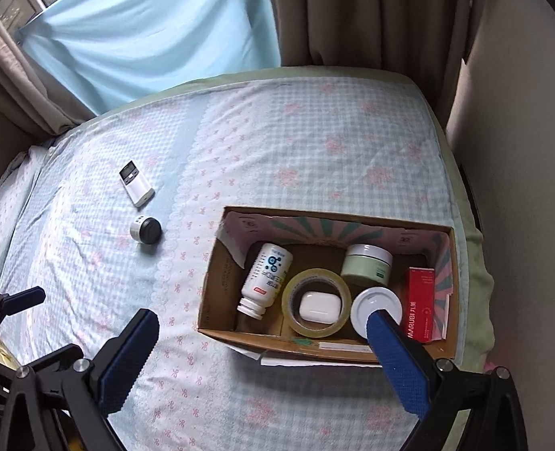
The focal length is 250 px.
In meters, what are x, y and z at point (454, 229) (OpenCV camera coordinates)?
(0.308, 0.002, 0.345)

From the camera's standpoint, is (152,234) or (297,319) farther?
(152,234)

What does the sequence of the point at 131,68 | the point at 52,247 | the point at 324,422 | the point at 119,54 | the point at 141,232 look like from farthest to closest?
the point at 131,68, the point at 119,54, the point at 52,247, the point at 141,232, the point at 324,422

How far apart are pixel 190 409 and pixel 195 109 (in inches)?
27.70

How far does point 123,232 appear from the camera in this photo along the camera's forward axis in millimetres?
479

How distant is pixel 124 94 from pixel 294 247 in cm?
118.7

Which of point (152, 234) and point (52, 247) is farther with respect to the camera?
point (52, 247)

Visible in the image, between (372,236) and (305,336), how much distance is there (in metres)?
0.166

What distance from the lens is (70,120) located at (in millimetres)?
827

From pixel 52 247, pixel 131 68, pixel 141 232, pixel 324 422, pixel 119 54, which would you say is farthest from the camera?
pixel 131 68

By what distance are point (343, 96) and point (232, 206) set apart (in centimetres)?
41.8

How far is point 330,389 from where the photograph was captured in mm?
289

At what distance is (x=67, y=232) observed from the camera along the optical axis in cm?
51.9

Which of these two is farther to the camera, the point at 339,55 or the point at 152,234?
the point at 339,55

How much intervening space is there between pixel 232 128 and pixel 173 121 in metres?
0.205

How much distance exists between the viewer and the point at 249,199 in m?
0.450

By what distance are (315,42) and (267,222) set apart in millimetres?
606

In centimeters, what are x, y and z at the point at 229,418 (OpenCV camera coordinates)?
(-6.9, 29.4, 28.5)

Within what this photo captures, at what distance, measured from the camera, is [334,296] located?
0.337 m

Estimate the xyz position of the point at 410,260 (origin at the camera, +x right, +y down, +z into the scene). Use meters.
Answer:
(0.209, 0.051, 0.342)

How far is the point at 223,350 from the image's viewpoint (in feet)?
1.124

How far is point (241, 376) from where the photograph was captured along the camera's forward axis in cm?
31.9

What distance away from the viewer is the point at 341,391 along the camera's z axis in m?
0.284
